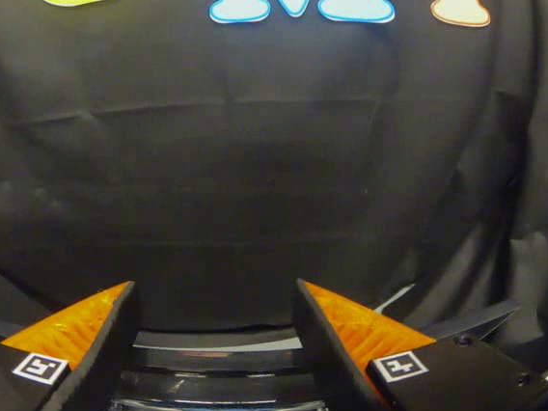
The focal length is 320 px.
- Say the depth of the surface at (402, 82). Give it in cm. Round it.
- The surface at (402, 82) sits about 57 cm away.
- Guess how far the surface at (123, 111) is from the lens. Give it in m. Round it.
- I'd estimate 0.57 m.
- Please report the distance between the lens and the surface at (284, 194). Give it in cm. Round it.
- Approximately 71 cm.
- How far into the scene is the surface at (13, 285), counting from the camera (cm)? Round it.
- It's 76 cm away.
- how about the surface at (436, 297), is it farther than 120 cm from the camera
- No
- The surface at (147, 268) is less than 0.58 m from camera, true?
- No
